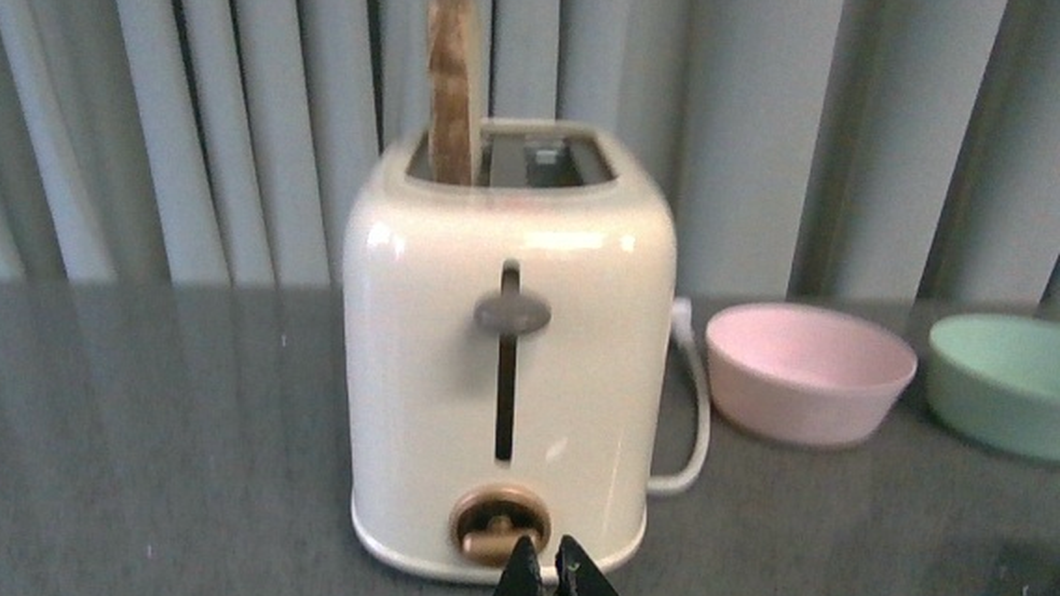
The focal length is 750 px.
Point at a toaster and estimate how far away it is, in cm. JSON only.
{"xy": [507, 300], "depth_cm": 22.9}
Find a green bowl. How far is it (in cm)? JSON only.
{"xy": [1019, 416], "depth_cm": 39.8}
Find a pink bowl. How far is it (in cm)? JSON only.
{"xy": [829, 369], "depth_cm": 47.4}
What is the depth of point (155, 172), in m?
0.585
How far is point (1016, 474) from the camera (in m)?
0.398
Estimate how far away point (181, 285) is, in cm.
61.5
